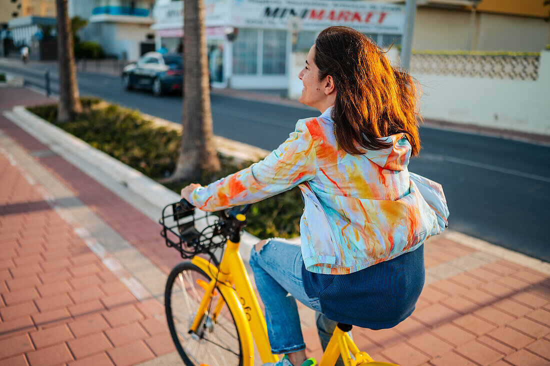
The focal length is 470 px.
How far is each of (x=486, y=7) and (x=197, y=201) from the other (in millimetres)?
27773

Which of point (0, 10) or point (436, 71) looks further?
point (0, 10)

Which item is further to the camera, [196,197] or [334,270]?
[196,197]

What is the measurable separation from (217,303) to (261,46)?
25109 mm

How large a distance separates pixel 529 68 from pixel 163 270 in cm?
1374

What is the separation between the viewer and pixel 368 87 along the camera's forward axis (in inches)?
67.1

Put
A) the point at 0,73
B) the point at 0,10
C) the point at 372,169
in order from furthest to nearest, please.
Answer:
the point at 0,10
the point at 0,73
the point at 372,169

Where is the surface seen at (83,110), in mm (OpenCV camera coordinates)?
(-4805, -1815, 11727)

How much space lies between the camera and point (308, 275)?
1866mm

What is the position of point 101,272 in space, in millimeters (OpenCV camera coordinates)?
(-1504, 779, 4051)

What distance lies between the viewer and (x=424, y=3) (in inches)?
919

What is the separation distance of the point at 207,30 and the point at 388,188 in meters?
26.1

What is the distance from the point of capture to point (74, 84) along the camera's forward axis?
11109 mm

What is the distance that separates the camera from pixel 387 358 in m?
2.98

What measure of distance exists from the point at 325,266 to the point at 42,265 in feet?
10.9

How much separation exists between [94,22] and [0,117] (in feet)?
148

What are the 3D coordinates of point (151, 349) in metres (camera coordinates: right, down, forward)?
(-0.81, 1.09, 3.04)

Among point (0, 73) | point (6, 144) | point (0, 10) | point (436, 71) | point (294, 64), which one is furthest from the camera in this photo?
point (0, 10)

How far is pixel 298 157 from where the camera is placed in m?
1.69

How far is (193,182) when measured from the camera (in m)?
6.14

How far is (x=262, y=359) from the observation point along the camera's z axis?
7.13 feet

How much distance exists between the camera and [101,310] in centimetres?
349

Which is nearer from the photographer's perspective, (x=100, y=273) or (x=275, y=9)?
(x=100, y=273)
